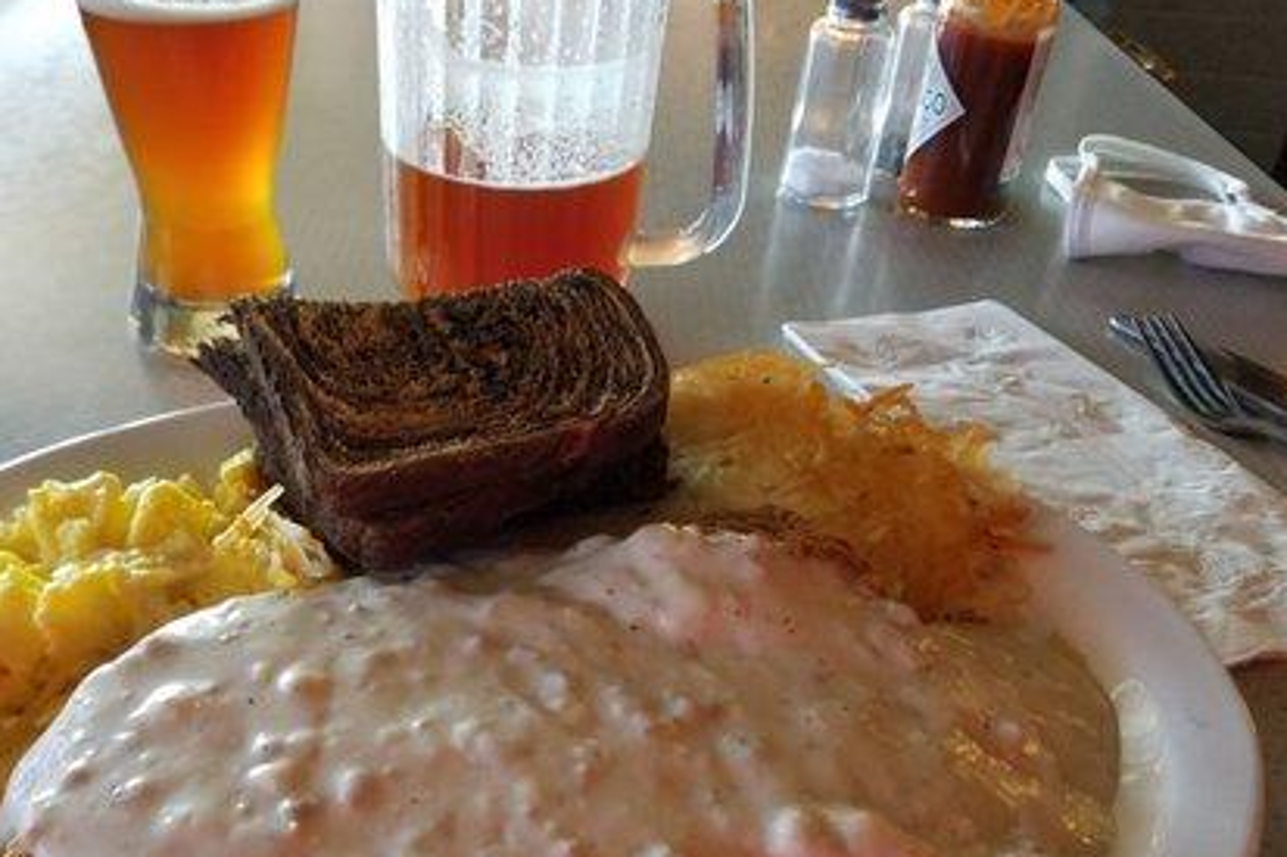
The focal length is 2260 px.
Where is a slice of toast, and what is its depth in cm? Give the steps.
Position in the image: (447, 409)
Edges: (247, 416), (665, 397)
Size in pixels = √((665 − 247)² + (416 − 397)²) = 418 px
True size ≈ 10.3 cm
Depth = focal length × true size / size in pixels = 2260 × 10.3 / 418 = 55.7 cm
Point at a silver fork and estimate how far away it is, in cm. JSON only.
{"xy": [1204, 384], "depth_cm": 68.0}
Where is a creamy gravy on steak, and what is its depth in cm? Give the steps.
Position in the image: (540, 789)
Edges: (7, 836), (1110, 724)
Size in pixels = √((1110 − 7)² + (836 − 724)²) = 1109 px
True size ≈ 22.9 cm
Depth = focal length × true size / size in pixels = 2260 × 22.9 / 1109 = 46.7 cm
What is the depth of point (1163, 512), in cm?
61.3
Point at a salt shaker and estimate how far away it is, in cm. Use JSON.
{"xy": [839, 98], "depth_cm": 81.8}
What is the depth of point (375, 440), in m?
0.549
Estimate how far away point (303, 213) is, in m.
0.802
